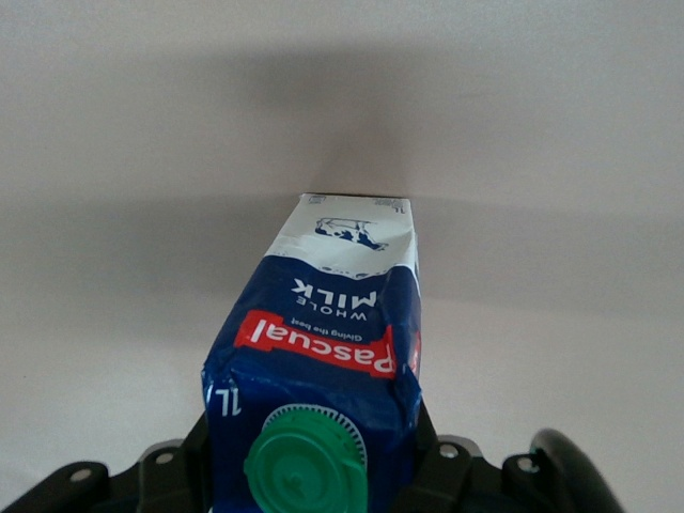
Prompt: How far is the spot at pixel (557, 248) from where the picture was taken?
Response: It's roughly 28.4 cm from the lens.

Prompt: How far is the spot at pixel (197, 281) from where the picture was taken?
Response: It's roughly 33.7 cm from the lens.

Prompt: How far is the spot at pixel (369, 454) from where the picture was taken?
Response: It's roughly 11.9 cm from the lens.

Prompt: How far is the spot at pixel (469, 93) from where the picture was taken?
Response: It's roughly 24.2 cm from the lens.

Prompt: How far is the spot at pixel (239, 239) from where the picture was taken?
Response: It's roughly 31.3 cm from the lens.

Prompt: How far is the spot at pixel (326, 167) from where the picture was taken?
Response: It's roughly 27.5 cm from the lens.

